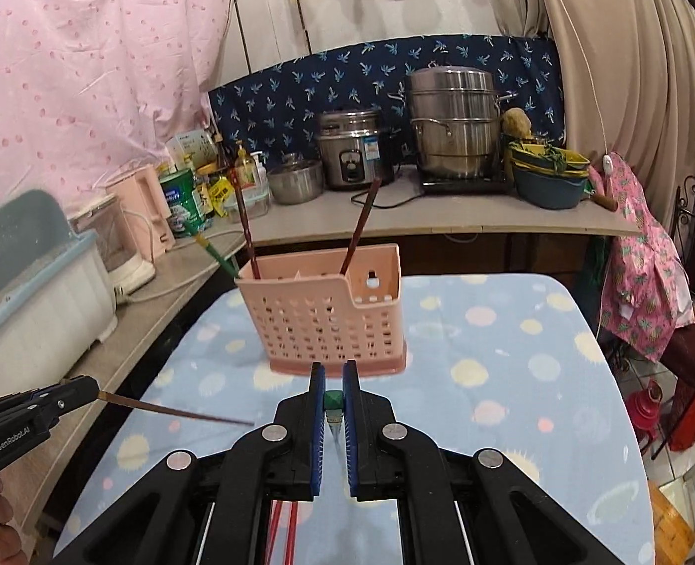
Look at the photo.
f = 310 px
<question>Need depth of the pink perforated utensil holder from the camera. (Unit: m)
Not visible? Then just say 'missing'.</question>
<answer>0.341</answer>
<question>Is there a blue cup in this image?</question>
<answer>no</answer>
